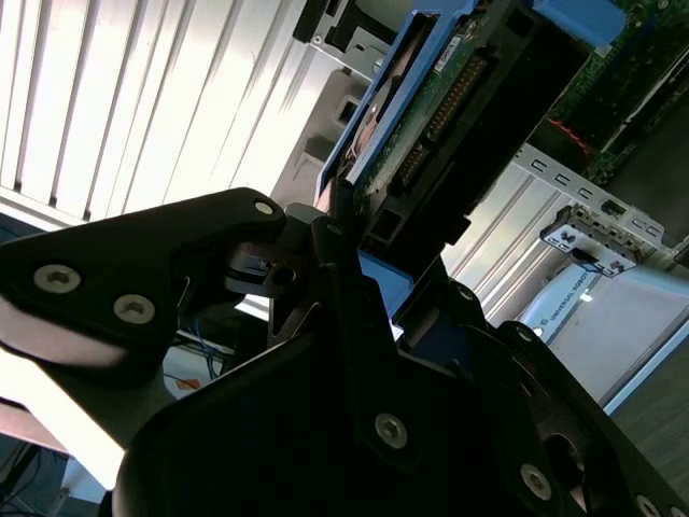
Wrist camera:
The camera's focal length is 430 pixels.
In camera coordinates, the disk @ (452, 97) has a depth of 113 millimeters.
From the viewpoint of this photo, the spot at pixel (638, 185) is 423 millimeters away.
Of the spot at pixel (570, 447) and the spot at pixel (543, 168), the one in front from the camera's view is the spot at pixel (570, 447).
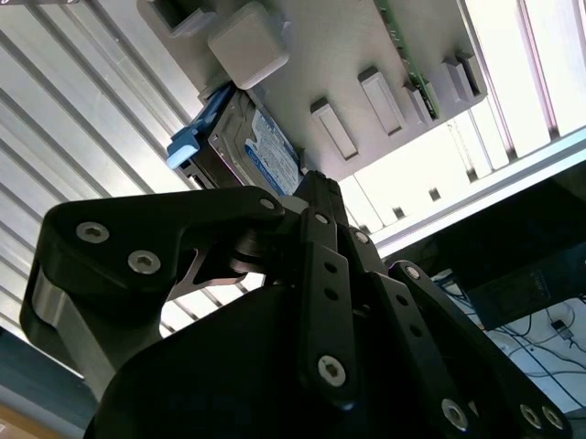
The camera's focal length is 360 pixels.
In camera coordinates, the spot at pixel (350, 108) has a depth of 310 millimeters.
From the viewpoint of this photo, the disk @ (266, 151) is 243 millimeters away.
Of the spot at pixel (284, 87) and the spot at pixel (331, 226), the one in front from the camera's view is the spot at pixel (331, 226).
